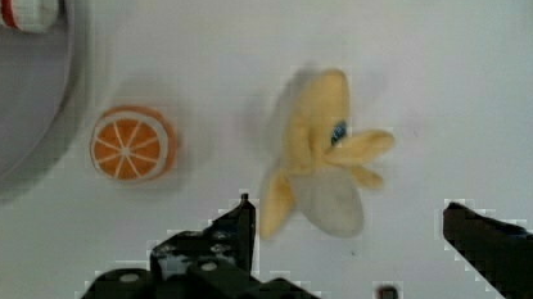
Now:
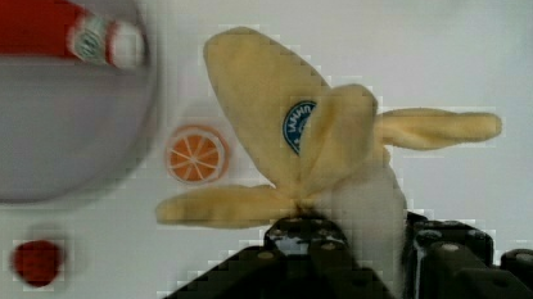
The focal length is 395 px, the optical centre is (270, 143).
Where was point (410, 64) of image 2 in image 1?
[479, 67]
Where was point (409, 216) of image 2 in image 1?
on the gripper
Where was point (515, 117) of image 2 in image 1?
out of view
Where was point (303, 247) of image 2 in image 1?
on the gripper
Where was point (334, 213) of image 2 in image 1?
moved
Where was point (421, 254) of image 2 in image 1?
on the gripper
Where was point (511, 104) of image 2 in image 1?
out of view
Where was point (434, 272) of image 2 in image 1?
on the gripper
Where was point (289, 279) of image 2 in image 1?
on the gripper
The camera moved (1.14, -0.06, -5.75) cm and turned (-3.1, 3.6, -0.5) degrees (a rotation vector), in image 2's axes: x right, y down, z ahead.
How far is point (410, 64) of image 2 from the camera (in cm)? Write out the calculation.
Match in image 1: (479, 67)
Lens distortion: small
With the camera's turn undone = (479, 67) rotated by (3.1, -3.6, 0.5) degrees = (451, 49)
Shift in x = 451 − 410 = 41 px
Pixels from centre = 451 − 270 = 181 px
Depth = (focal length × move right − pixels from centre × move ahead) ÷ shift = (395 × 1.14 − 181 × (-5.75)) ÷ 41 = (450.3 − (-1040.75)) ÷ 41 = 1491.05 ÷ 41 = 36.4 cm
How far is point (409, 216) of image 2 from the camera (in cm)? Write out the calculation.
Match in image 1: it moves with the camera, so can't triangulate
Depth ≈ 14.5 cm
